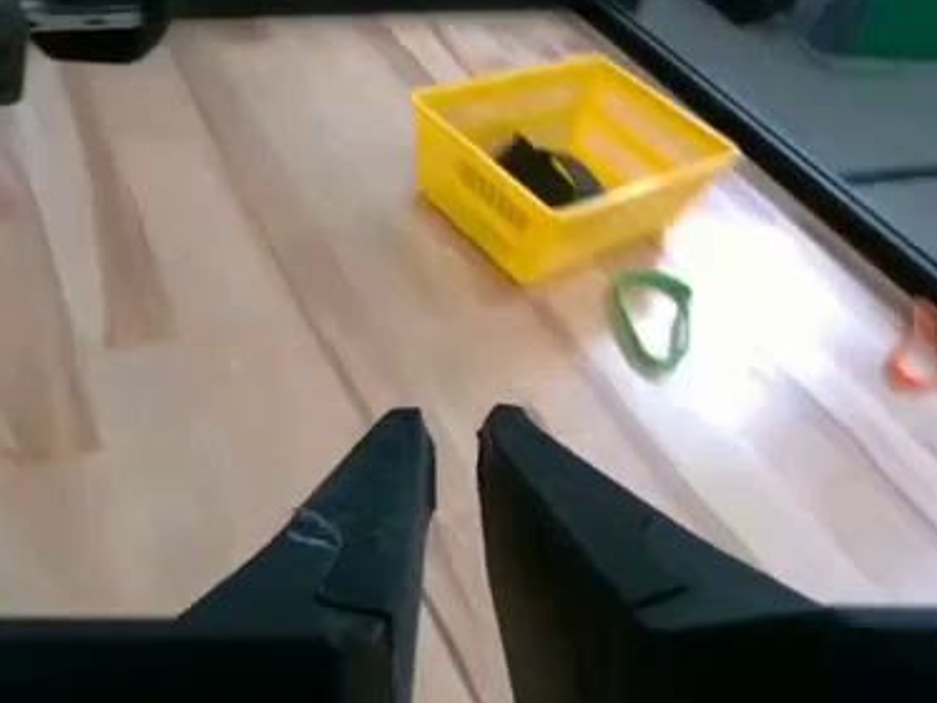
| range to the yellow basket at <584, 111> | 50 centimeters. |
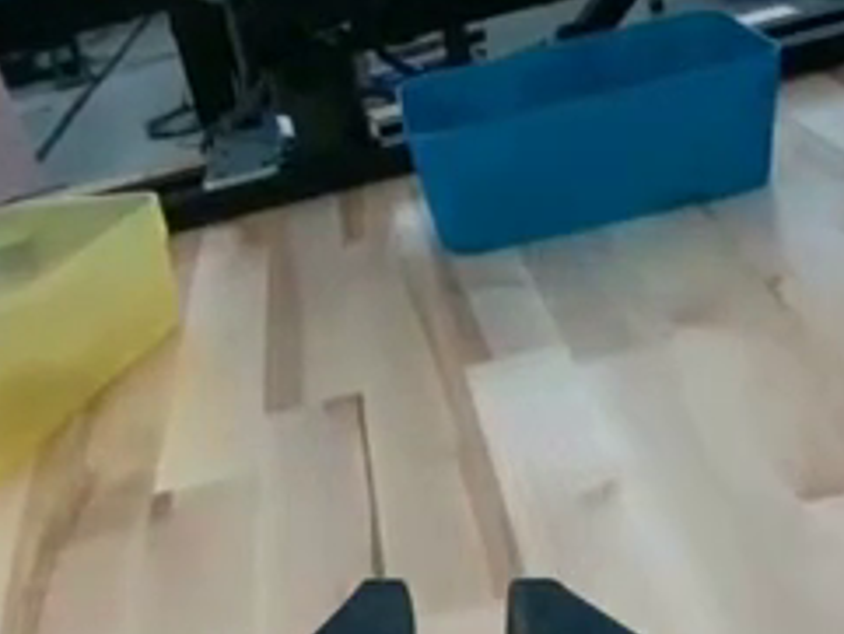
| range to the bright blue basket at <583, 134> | 55 centimeters. |
